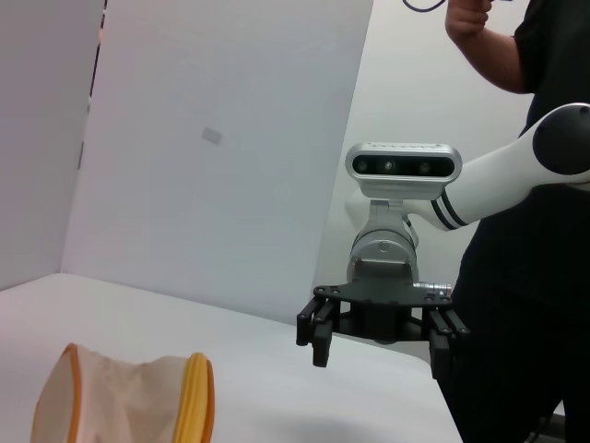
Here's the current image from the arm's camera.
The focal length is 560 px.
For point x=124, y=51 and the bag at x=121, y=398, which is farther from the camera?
point x=124, y=51

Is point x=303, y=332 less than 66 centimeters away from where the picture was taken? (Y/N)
Y

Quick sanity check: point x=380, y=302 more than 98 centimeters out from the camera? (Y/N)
N

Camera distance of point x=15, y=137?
around 70.4 centimeters

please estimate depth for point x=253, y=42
around 83.7 centimeters

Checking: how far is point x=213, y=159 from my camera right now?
around 86.3 centimeters

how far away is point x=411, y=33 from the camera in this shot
around 156.6 centimeters

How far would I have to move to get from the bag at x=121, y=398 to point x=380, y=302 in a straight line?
around 19.2 centimeters

